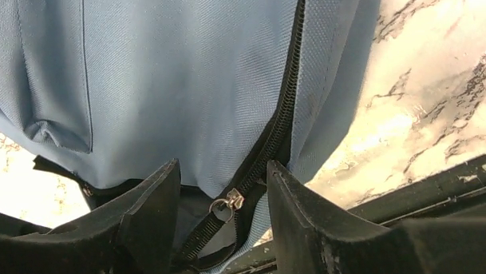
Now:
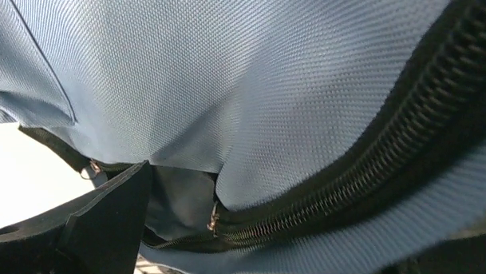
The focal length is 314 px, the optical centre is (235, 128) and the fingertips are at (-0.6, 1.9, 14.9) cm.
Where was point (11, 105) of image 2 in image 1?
[54, 130]
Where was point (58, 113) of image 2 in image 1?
[81, 143]
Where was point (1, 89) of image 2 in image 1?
[51, 119]
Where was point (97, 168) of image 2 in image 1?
[90, 192]
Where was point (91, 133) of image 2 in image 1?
[97, 161]
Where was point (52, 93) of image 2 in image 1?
[82, 128]
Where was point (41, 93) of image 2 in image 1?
[76, 126]
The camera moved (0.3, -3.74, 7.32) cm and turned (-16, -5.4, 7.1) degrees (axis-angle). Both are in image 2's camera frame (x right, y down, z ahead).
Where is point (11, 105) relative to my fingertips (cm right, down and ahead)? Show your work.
In image 1: (54, 130)
Lens distortion: small
Without the rotation = (54, 130) rotated by (16, 5.4, -7.1) degrees = (83, 63)
Parallax in x = 83 - 11 = 72 px
Pixels from centre = 83 - 235 = -152 px
Depth = (focal length * move right - pixels from centre * move ahead) / parallax = (314 * 0.3 - (-152) * 7.32) / 72 = (94.2 - (-1112.64)) / 72 = 1206.84 / 72 = 16.8 cm
Right of the camera: about -12.2 cm
Down from the camera: about -1.2 cm
Offset = (right, down, depth) - fingertips = (-12.2, -1.2, 16.8) - (-0.6, 1.9, 14.9) = (-11.6, -3.1, 1.9) cm
Between the fingers? no
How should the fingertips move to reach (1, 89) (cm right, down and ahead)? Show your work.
In image 1: (51, 119)
Lens distortion: small
Without the rotation = (51, 119) rotated by (16, 5.4, -7.1) degrees = (78, 52)
Parallax in x = 78 - 1 = 77 px
Pixels from centre = 78 - 235 = -157 px
Depth = (focal length * move right - pixels from centre * move ahead) / parallax = (314 * 0.3 - (-157) * 7.32) / 77 = (94.2 - (-1149.24)) / 77 = 1243.44 / 77 = 16.1 cm
Right of the camera: about -12.2 cm
Down from the camera: about -2.1 cm
Offset = (right, down, depth) - fingertips = (-12.2, -2.1, 16.1) - (-0.6, 1.9, 14.9) = (-11.6, -4.0, 1.2) cm
Between the fingers? no
